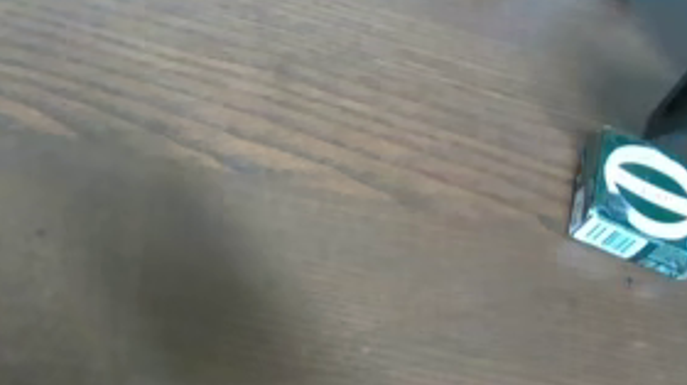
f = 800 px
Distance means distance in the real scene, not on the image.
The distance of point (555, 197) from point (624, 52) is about 13.3 cm.
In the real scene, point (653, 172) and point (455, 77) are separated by 11.7 cm, point to point.
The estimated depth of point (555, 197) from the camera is 44.9 cm.
